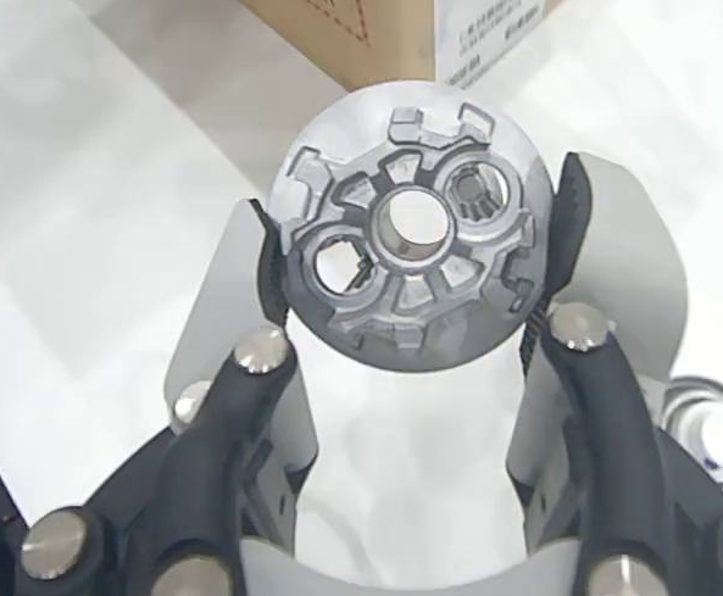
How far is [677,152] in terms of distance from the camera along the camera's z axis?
0.30m

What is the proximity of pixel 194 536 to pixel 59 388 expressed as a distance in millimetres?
288

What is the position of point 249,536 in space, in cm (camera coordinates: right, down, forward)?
(-1.3, 2.8, 7.7)

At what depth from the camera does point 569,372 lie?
80 mm

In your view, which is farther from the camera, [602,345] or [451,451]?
[451,451]

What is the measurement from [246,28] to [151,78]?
68 millimetres

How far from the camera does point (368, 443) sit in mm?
291

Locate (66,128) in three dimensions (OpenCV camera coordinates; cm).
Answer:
(-18.6, -10.1, 37.2)

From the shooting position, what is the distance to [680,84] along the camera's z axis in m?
0.31

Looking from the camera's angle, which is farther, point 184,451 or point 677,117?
point 677,117

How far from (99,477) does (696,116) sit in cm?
35.9

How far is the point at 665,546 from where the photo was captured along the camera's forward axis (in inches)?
2.49

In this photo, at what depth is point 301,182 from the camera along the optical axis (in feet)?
0.39

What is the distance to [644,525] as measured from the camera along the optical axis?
64 millimetres

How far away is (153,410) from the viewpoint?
1.028ft

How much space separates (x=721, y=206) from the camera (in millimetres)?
288

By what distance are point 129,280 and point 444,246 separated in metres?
0.27

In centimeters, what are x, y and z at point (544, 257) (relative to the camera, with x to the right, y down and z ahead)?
(3.4, -0.5, 11.1)

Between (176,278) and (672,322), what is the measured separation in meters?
0.28

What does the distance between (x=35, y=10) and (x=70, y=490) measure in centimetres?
32.1

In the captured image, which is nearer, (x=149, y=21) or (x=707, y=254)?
(x=707, y=254)

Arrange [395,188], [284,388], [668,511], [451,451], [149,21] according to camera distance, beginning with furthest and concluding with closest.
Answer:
[149,21] > [451,451] > [395,188] > [284,388] > [668,511]

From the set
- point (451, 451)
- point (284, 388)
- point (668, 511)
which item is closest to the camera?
point (668, 511)
